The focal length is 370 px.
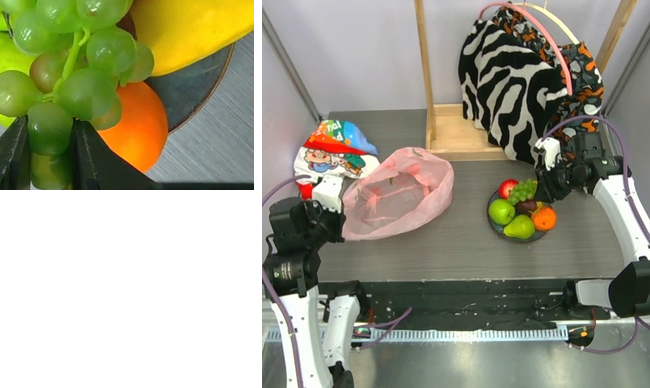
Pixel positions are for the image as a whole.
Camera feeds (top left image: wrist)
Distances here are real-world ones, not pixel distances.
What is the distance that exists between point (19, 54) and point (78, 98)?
12.0cm

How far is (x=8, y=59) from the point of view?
237 millimetres

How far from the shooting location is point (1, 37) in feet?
0.827

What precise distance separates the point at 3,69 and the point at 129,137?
9.2 centimetres

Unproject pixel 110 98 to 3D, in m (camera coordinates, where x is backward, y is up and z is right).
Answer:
(-0.141, -0.001, -0.007)

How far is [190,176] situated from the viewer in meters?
0.331

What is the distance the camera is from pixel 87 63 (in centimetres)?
14.7

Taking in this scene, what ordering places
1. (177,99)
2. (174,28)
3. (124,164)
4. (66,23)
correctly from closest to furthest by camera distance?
1. (124,164)
2. (66,23)
3. (174,28)
4. (177,99)

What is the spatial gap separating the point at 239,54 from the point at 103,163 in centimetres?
23.3

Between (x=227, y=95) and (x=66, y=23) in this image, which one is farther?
(x=227, y=95)

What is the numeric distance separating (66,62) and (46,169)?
0.042 metres

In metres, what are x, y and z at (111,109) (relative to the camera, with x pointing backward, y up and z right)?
(-0.147, -0.006, -0.006)

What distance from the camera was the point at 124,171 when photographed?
9.3 centimetres

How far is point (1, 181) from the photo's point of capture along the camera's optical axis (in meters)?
0.081

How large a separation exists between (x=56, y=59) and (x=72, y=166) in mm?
45

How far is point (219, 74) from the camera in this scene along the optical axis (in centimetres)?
28.6

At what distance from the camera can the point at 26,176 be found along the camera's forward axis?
0.125 m

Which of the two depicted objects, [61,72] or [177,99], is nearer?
[61,72]

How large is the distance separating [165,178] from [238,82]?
0.330 ft

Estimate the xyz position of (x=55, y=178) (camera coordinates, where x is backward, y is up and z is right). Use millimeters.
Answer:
(-137, -32, -27)

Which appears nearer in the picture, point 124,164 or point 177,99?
point 124,164

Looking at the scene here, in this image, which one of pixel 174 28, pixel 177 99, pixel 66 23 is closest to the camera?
pixel 66 23

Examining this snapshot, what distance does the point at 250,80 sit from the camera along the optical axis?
1.021ft
